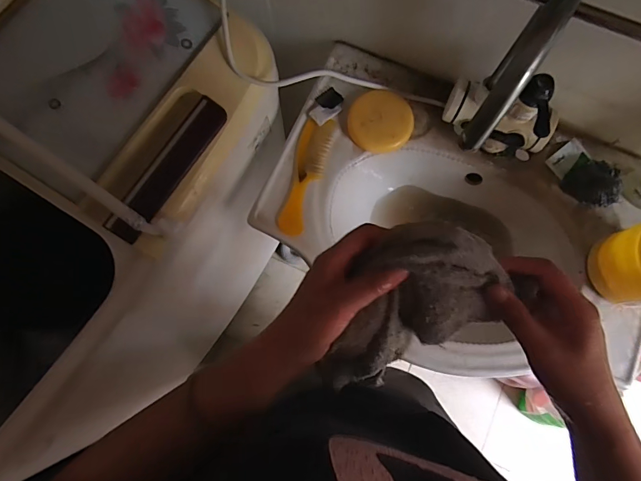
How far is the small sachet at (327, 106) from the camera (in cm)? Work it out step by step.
Endpoints: (312, 120), (339, 93)
Actual span ≈ 6.2 cm
Span in pixels = sqrt((339 - 312)^2 + (120 - 93)^2) = 38 px
Focal length ≈ 390 px
Distance from the camera = focal length * actual span / span in pixels = 390 * 6.2 / 38 = 63.6 cm
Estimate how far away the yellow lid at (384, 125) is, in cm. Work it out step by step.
Endpoints: (346, 121), (414, 121)
Actual span ≈ 10.9 cm
Span in pixels = 414 - 346 = 68 px
Distance from the camera = focal length * actual span / span in pixels = 390 * 10.9 / 68 = 62.5 cm
